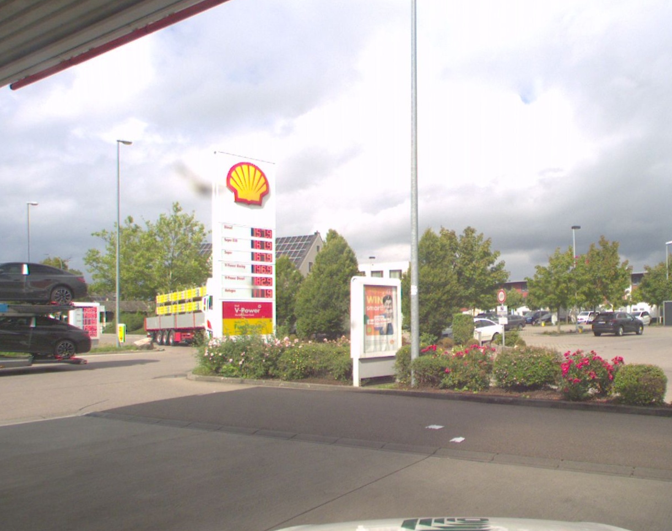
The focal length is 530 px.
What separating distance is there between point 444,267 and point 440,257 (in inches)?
21.1

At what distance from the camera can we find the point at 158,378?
1765cm

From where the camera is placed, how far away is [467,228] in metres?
32.5

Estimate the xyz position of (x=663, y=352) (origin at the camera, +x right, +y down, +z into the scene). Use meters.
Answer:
(13.19, 3.39, 19.31)

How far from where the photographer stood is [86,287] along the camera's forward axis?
2115 cm

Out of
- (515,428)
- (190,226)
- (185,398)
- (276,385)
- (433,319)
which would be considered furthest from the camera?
(190,226)

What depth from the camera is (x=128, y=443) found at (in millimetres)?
7723

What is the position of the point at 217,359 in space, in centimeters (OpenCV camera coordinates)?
(-323, 269, 1604)

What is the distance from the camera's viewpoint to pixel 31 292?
789 inches

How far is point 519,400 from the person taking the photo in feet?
29.9

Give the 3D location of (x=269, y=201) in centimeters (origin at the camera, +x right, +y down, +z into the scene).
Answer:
(-210, -211, 1932)

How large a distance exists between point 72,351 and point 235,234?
746 cm

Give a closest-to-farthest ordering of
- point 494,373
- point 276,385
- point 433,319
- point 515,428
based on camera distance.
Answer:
point 515,428, point 494,373, point 276,385, point 433,319

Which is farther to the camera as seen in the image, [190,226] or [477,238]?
[190,226]

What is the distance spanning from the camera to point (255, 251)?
18.9 metres

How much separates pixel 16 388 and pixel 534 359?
45.0 feet

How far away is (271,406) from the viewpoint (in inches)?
406

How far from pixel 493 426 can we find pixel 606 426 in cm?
159

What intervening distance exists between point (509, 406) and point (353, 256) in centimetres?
2605

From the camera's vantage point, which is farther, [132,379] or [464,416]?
[132,379]

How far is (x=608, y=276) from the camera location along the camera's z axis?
1495 inches

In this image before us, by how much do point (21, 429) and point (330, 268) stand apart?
2484 centimetres

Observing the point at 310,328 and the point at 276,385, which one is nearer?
the point at 276,385
